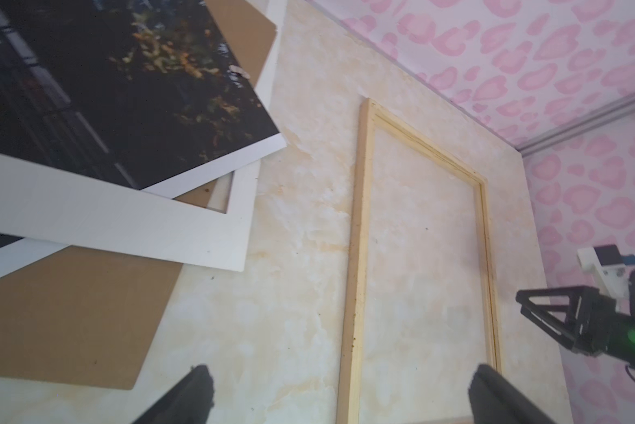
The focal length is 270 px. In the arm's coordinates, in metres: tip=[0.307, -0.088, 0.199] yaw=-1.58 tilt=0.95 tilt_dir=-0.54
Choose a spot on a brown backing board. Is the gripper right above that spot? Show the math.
Brown backing board: at (63, 323)
Where the gripper would land: (210, 344)
Error right in the image: about -0.099 m
Error up in the image: about 0.018 m
Image right, in the arm's axes = (cos(yaw), sin(yaw)) = (cos(-1.58), sin(-1.58)) = (-0.009, -1.000)
Image up, in the arm's axes = (-sin(yaw), cos(yaw)) = (1.000, -0.009)
Move = error right * image right + error up * image up = -0.099 * (-0.009, -1.000) + 0.018 * (1.000, -0.009) = (0.019, 0.099) m
New position = tip + move = (0.307, -0.088) + (0.019, 0.099) = (0.326, 0.011) m
Distance to move = sqrt(0.019^2 + 0.099^2) = 0.101 m
Lined up (within 0.02 m)? 0.101 >= 0.02, so no
